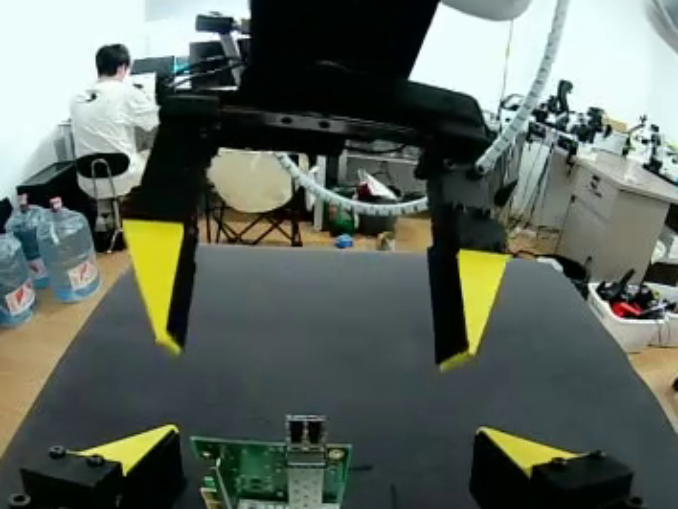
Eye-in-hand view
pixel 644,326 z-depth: 1.45m
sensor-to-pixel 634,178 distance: 1.55m
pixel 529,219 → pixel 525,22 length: 1.50m
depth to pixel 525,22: 2.41m
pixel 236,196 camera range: 1.72m
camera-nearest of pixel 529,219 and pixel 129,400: Pixel 129,400
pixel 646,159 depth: 2.24m
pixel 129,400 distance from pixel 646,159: 3.21m
